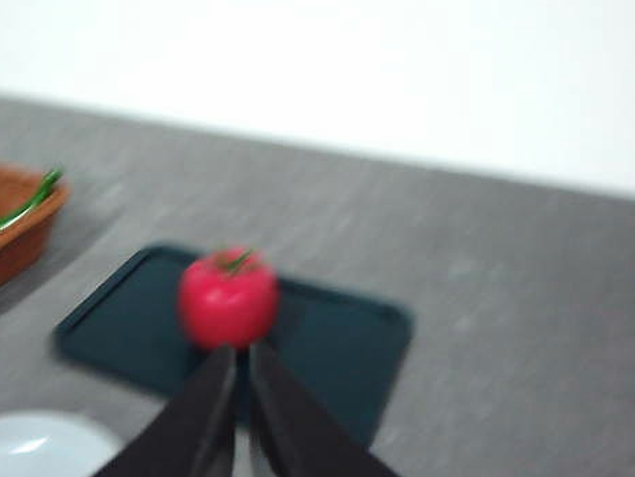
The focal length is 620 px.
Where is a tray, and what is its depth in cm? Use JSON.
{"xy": [338, 347], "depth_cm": 48.9}
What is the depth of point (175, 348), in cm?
49.5
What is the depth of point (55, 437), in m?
0.417
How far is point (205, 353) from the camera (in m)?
0.490
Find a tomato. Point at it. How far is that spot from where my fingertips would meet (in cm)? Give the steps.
Where the fingertips would meet: pixel (243, 362), depth ~ 12.3 cm
Tomato: pixel (226, 296), depth ~ 45.2 cm
Ahead = object depth - fingertip depth = 45.2 - 12.3 = 32.9 cm
Right of the fingertips ~ -1.0 cm
Down from the fingertips ~ 3.1 cm
Distance = sqrt(ahead**2 + right**2 + down**2) = sqrt(32.9**2 + (-1.0)**2 + 3.1**2) = 33.1 cm
